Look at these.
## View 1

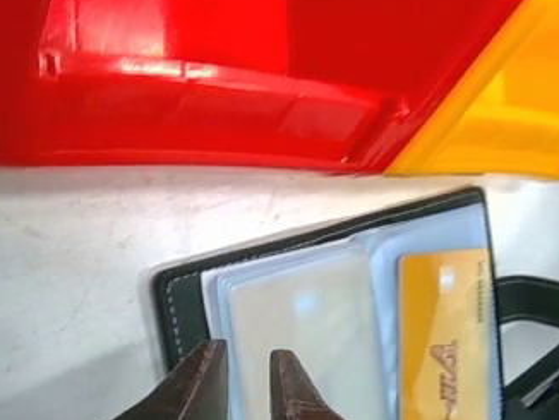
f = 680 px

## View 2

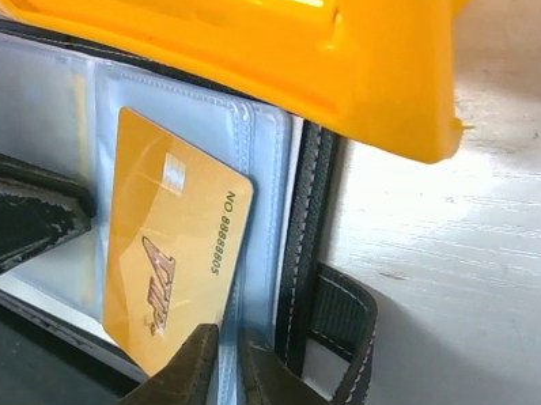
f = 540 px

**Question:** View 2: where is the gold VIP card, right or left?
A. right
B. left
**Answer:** B

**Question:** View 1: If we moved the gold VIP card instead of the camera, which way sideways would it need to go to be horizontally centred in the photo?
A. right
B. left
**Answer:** B

